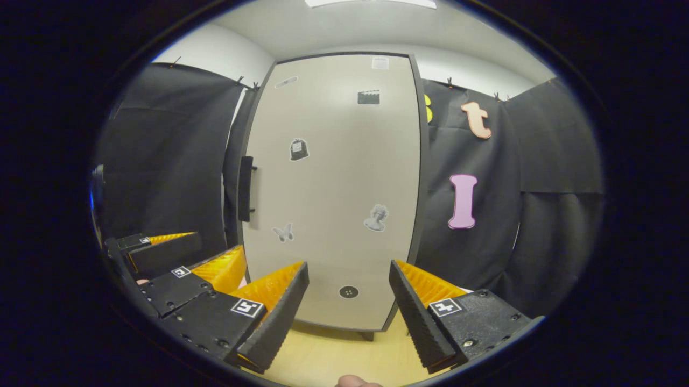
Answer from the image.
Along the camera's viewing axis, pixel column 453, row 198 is 65.4 cm out.
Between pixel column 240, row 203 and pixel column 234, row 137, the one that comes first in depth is pixel column 240, row 203.
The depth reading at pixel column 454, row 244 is 64.2 cm.
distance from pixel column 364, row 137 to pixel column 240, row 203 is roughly 28.0 cm
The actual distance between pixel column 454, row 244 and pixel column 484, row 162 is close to 45.8 cm.
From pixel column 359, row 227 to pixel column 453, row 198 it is 58.1 cm.
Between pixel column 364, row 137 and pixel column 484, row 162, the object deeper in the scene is pixel column 484, row 162.
